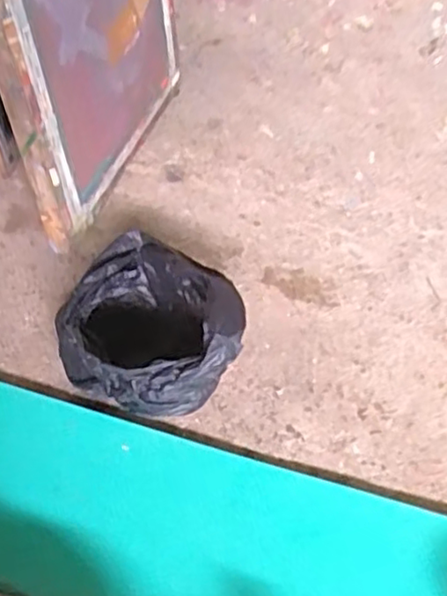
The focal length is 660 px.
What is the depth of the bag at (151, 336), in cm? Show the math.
Endpoints: (71, 291), (226, 371)
Actual span ≈ 17.3 cm
Apparent span = √((226 − 71)² + (371 − 291)²) = 174 px
Depth = focal length × actual span ÷ apparent span = 660 × 17.3 ÷ 174 = 65.6 cm
